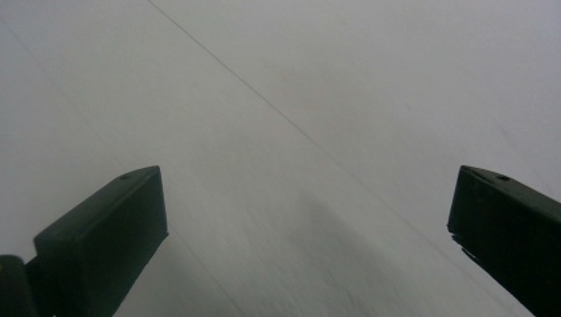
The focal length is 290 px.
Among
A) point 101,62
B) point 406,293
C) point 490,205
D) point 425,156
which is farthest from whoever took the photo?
point 101,62

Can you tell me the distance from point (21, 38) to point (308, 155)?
231 mm

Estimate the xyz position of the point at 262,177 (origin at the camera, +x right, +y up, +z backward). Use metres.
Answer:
(-0.010, -0.011, -0.166)

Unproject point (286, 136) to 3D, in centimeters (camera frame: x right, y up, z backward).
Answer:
(0.4, 1.3, -17.6)

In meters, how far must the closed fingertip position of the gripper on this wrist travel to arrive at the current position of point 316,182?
0.053

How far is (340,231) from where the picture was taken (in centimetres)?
15.3

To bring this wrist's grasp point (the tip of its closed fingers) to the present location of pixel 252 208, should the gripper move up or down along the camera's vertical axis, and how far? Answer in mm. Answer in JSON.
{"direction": "down", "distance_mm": 21}

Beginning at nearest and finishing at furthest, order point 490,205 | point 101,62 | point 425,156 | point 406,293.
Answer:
point 490,205
point 406,293
point 425,156
point 101,62

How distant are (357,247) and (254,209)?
58 millimetres

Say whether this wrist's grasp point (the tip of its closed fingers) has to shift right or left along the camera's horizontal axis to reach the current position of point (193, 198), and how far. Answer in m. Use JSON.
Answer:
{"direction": "left", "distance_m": 0.058}

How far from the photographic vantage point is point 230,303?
142 millimetres

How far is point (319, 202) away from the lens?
0.523 ft

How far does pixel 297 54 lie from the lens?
20.0 centimetres

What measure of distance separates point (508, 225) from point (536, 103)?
15.9 centimetres

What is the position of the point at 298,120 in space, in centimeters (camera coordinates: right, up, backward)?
(1.1, 2.3, -18.0)

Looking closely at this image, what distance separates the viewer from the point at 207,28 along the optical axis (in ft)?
0.695

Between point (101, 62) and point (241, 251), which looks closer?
point (241, 251)

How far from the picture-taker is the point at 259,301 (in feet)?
0.465

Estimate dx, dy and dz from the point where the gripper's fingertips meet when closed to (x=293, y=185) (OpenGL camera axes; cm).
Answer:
(-0.1, -0.9, -5.1)

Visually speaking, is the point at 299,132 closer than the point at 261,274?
No

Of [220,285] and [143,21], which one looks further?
[143,21]

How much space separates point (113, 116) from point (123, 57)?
4.9 centimetres

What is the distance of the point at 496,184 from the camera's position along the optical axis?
7.6cm

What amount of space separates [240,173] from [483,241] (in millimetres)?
120

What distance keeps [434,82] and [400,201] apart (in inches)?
3.42

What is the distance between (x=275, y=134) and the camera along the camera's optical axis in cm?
17.7

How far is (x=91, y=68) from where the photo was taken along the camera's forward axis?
0.201 metres
